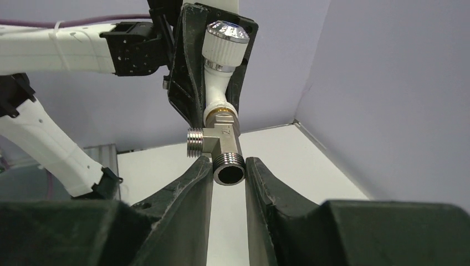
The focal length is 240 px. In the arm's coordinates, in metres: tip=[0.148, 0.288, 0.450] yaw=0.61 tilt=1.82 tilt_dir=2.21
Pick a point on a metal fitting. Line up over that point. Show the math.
Metal fitting: pixel (213, 139)
Where the gripper would land: (229, 161)
Gap right in the picture ≈ -0.011 m
Gap up in the picture ≈ 0.014 m
Picture right, in the arm's axes = (cos(yaw), sin(yaw)) = (cos(0.61), sin(0.61)) = (0.820, 0.573)
Picture up, in the arm's axes = (-sin(yaw), cos(yaw)) = (-0.573, 0.820)
Move = gap right × picture right + gap up × picture up = -0.011 × (0.820, 0.573) + 0.014 × (-0.573, 0.820) = (-0.017, 0.005) m
New position = tip + move = (0.148, 0.288) + (-0.017, 0.005) = (0.131, 0.293) m
Distance to move = √((-0.017)² + 0.005²) = 0.018 m
Lined up already (within 0.02 m)? 0.018 < 0.02, so yes
